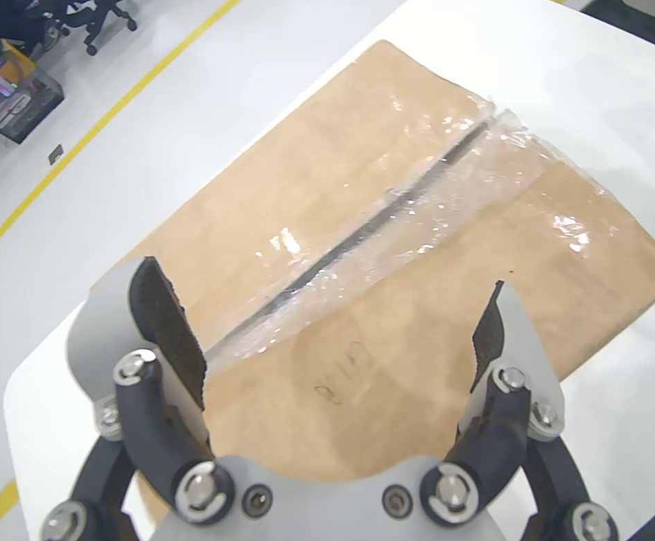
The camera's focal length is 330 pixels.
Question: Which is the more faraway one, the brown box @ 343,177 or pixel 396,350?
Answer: the brown box @ 343,177

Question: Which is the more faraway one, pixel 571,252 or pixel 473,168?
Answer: pixel 473,168

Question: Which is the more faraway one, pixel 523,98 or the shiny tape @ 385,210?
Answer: pixel 523,98

